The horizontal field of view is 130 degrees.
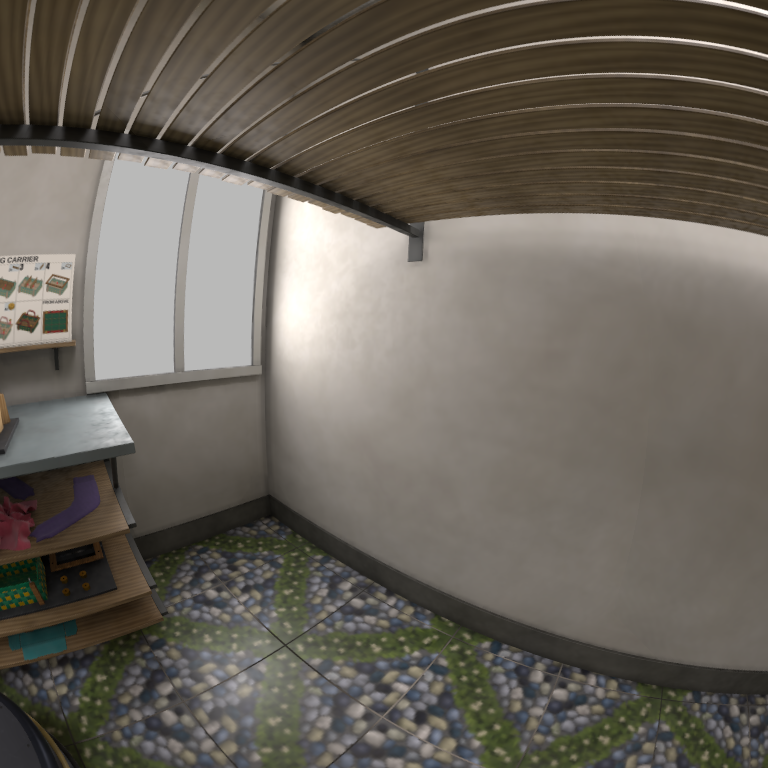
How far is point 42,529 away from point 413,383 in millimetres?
1159

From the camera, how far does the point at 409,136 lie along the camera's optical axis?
1.366 feet

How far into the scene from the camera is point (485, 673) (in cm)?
74.9

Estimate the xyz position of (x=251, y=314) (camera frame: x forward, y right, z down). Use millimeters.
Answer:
(1402, -589, -309)

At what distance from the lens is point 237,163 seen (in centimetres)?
47.1

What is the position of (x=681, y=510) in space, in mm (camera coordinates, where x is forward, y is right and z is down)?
(558, 729, 310)

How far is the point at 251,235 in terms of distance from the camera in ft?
4.322

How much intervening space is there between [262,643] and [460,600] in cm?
68.4

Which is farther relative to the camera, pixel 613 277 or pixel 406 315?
pixel 406 315

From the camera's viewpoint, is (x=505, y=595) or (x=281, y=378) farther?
(x=281, y=378)

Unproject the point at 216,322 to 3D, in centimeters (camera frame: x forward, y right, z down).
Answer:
(127.2, -69.7, -25.6)

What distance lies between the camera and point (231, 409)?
4.603 feet

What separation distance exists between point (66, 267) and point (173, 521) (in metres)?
1.109

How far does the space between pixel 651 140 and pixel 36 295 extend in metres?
1.483

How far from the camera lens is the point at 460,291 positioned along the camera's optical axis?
35.03 inches

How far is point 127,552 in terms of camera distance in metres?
0.778

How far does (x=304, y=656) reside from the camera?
805mm

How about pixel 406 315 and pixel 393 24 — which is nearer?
pixel 393 24

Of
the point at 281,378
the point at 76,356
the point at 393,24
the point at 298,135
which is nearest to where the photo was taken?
the point at 393,24

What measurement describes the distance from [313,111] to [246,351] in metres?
1.205

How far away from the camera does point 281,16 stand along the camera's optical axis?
0.544 ft

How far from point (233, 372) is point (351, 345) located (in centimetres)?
56.9

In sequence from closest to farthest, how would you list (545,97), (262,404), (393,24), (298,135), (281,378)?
(393,24), (545,97), (298,135), (281,378), (262,404)
